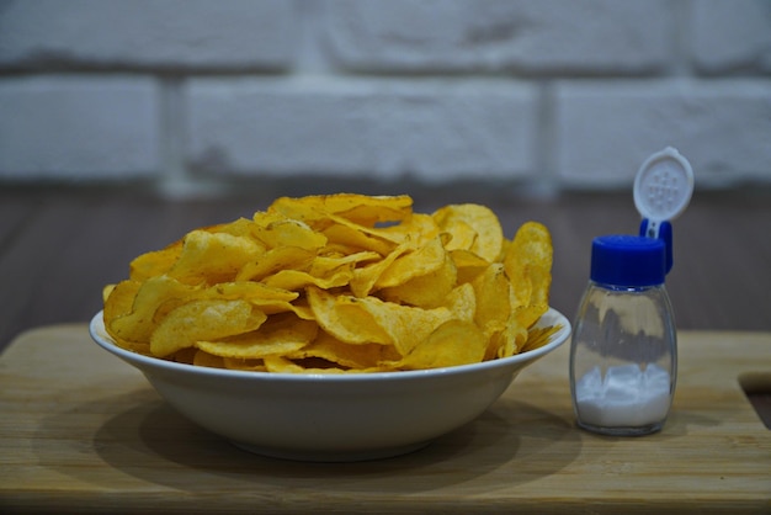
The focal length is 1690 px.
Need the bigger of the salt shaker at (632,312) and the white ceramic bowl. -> the white ceramic bowl
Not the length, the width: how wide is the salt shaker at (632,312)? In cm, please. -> 3.8 centimeters
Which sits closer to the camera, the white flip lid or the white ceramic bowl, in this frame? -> the white ceramic bowl
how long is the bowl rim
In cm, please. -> 17.3 centimeters
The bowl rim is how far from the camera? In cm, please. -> 58.1 centimeters
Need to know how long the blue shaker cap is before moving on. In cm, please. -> 2.9 centimeters
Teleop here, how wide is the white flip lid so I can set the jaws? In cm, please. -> 2.4 centimeters
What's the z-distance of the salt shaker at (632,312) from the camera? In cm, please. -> 67.4 centimeters
